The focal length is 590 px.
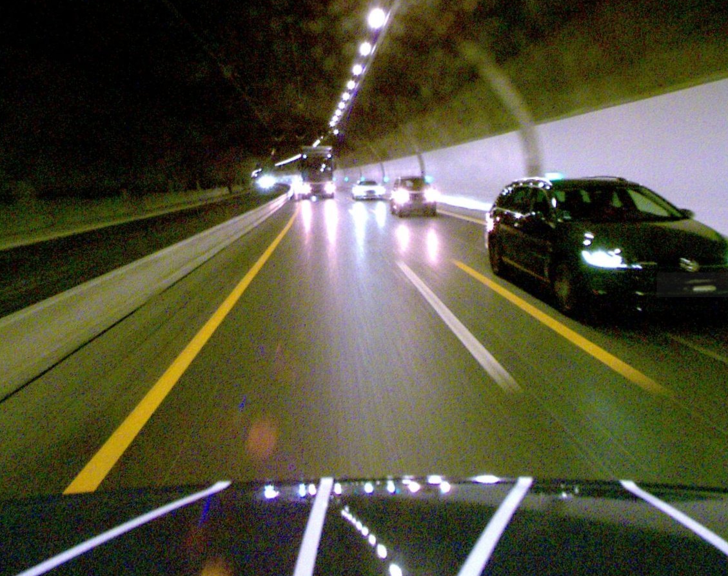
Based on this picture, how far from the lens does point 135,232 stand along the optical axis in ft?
63.5

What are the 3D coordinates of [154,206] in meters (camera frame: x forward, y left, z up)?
(32.33, 11.93, 4.61)

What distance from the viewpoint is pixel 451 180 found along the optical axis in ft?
104

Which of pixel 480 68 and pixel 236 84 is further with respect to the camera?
pixel 236 84

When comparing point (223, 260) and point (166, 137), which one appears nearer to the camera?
point (223, 260)

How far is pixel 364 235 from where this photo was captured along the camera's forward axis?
1642 cm

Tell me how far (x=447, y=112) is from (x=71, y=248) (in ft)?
59.0

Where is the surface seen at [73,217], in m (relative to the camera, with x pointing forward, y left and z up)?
(21.65, 11.12, 2.68)

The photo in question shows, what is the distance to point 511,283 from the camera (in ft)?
27.5

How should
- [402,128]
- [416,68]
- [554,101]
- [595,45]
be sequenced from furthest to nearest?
[402,128] → [416,68] → [554,101] → [595,45]

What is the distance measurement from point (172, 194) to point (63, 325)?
33857mm

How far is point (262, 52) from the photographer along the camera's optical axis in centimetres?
2765

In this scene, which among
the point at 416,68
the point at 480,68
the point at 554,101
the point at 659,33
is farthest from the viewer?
the point at 416,68

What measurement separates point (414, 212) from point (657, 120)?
41.6 feet

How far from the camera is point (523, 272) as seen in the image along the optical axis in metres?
7.79

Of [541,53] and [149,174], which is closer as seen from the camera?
[541,53]

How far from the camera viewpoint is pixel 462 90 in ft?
74.0

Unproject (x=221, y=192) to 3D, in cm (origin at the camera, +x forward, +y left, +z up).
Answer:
(5707, 1429, 950)

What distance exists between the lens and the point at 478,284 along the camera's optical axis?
907 cm

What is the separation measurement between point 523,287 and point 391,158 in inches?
1835

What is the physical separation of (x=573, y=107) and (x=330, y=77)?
79.4ft

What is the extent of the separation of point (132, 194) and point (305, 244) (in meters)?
18.1

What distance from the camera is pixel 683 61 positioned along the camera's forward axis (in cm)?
1029
